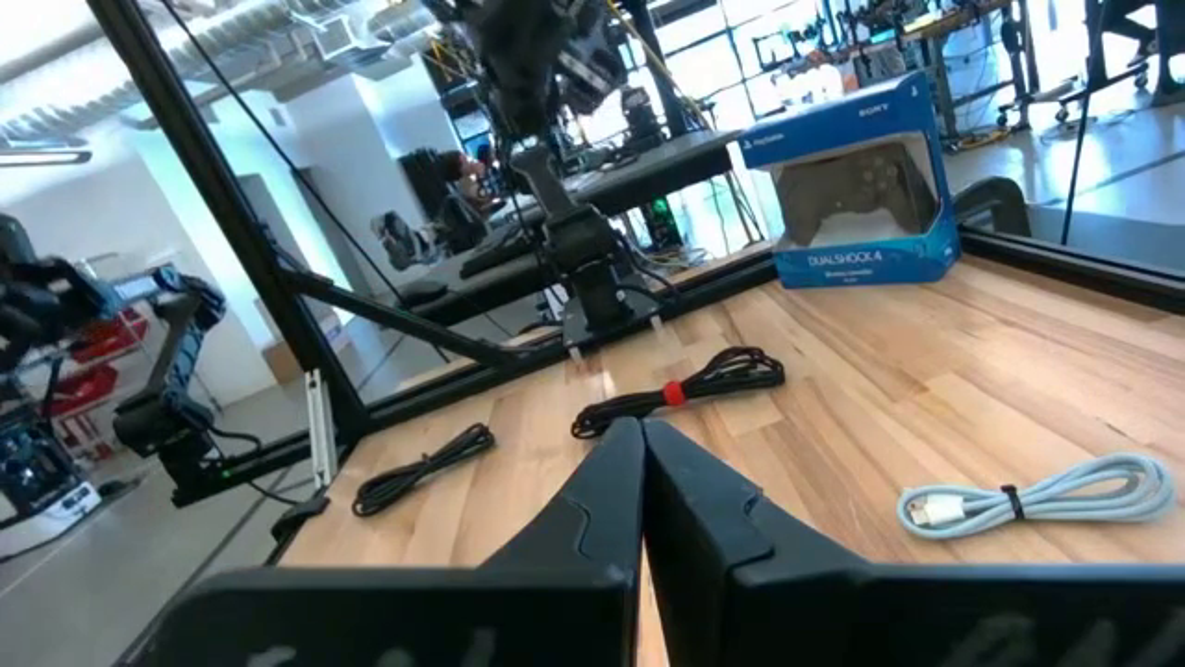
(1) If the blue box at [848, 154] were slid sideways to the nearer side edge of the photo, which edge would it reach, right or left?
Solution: right
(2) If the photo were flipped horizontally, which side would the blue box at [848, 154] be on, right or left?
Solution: left
